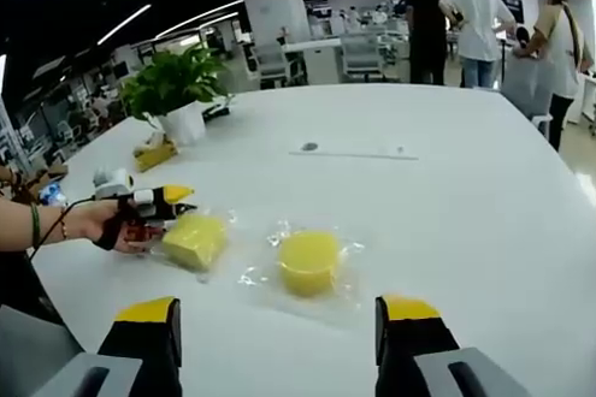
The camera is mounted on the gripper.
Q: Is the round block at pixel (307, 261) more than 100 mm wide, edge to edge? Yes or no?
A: no
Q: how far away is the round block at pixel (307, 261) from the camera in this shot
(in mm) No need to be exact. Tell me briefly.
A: Depth: 292 mm.
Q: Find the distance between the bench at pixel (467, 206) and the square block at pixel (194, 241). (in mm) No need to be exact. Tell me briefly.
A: approx 439 mm
